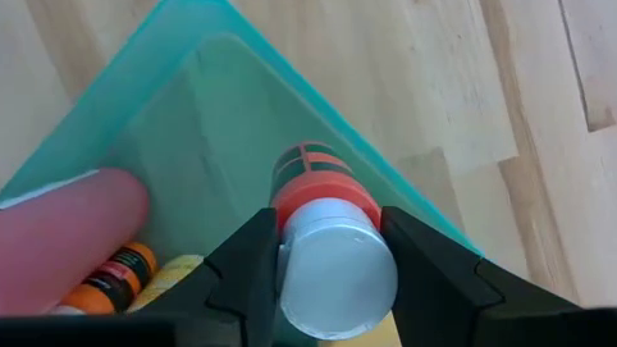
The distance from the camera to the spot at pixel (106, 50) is 10 inches.
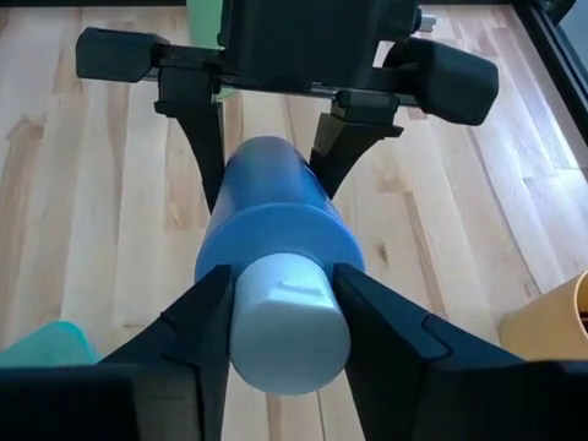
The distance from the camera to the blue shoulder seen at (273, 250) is 4 inches.
